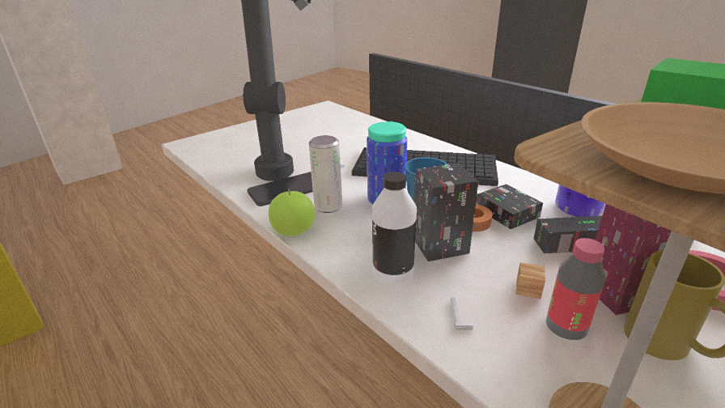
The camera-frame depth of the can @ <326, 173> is 29.9 inches.
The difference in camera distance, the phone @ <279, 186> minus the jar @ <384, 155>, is 5.0 inches.
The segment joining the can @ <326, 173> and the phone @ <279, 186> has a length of 6.4 inches.
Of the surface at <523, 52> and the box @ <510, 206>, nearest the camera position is the box @ <510, 206>.
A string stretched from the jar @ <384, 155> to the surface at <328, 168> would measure 4.0 inches.
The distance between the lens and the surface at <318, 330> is 62.1 inches.
